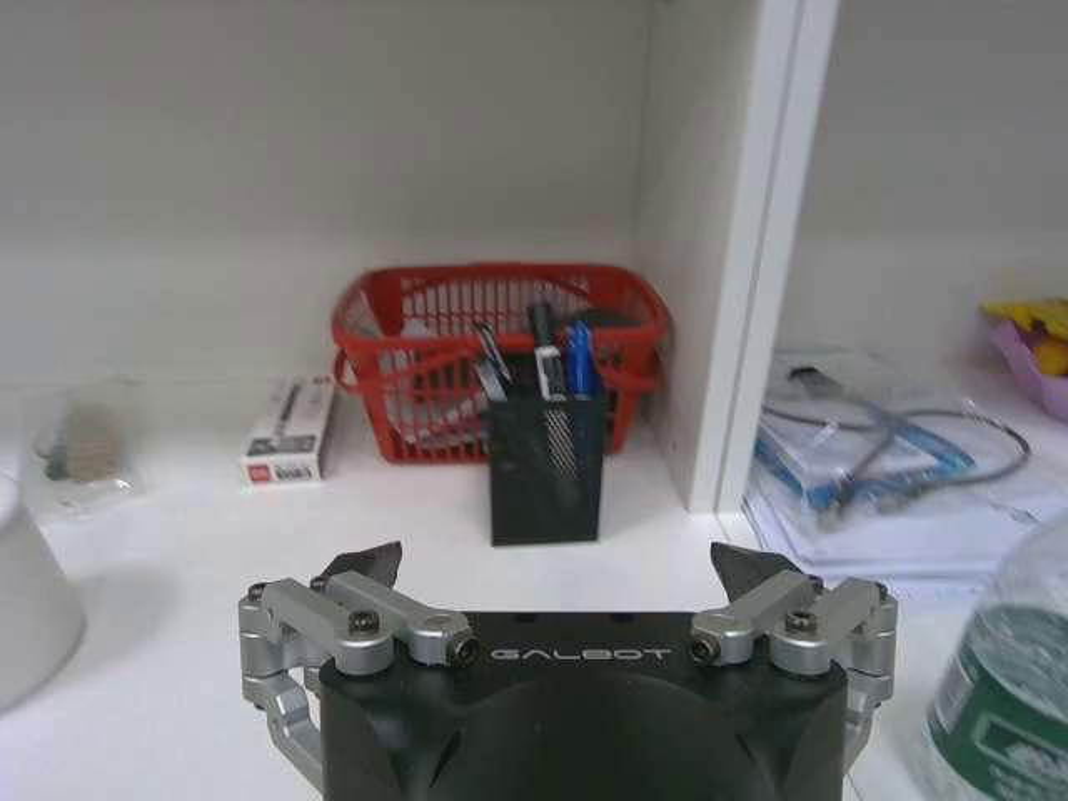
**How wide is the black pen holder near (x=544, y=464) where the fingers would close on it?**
7.0 centimeters

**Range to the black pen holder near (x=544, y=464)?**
40.3 centimeters

